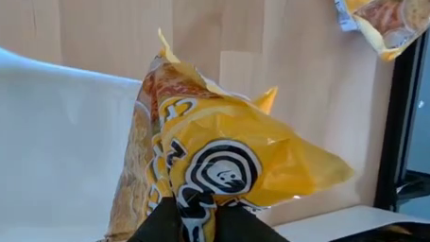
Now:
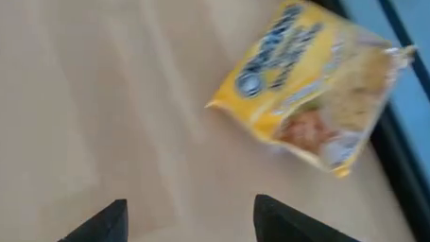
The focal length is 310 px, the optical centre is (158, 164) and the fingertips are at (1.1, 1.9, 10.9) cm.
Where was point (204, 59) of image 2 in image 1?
out of view
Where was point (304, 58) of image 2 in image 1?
out of view
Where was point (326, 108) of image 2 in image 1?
[405, 3]
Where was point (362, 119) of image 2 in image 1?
[421, 23]
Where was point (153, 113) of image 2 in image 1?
out of view
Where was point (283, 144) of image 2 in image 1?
[360, 21]
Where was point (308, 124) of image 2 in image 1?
[388, 10]
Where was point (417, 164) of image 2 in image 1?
[419, 79]
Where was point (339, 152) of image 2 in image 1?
[398, 40]
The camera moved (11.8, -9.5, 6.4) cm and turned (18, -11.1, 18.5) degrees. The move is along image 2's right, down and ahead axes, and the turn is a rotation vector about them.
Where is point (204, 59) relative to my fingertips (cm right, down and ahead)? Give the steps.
In image 1: out of view, so can't triangulate
Depth ≈ 26.5 cm
Right of the camera = (x - centre x) · depth / focal length = (204 - 158) · 26.5 / 310 = 3.9 cm
Down from the camera = (y - centre y) · depth / focal length = (59 - 164) · 26.5 / 310 = -9.0 cm
Offset = (right, down, depth) - fingertips = (3.9, -9.0, 26.5) - (1.1, 1.9, 10.9) = (2.8, -10.9, 15.6) cm
Between the fingers? no
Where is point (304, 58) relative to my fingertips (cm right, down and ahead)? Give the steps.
In image 1: out of view, so can't triangulate
Depth ≈ 22.8 cm
Right of the camera ≈ 10.9 cm
Down from the camera ≈ -7.9 cm
Offset = (right, down, depth) - fingertips = (10.9, -7.9, 22.8) - (1.1, 1.9, 10.9) = (9.8, -9.8, 11.9) cm
Between the fingers? no
